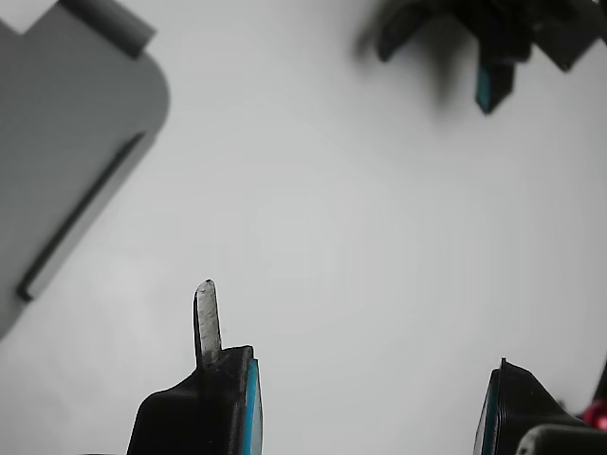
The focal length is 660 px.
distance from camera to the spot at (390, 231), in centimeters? 41.8 cm.
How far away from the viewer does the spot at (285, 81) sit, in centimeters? Its depth is about 39.4 cm.
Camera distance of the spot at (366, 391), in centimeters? Roughly 39.0 cm.
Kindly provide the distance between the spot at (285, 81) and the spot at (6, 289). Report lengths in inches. 8.8 in or so.
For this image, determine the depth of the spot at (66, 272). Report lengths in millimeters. Around 306 mm.
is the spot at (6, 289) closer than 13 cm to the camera No
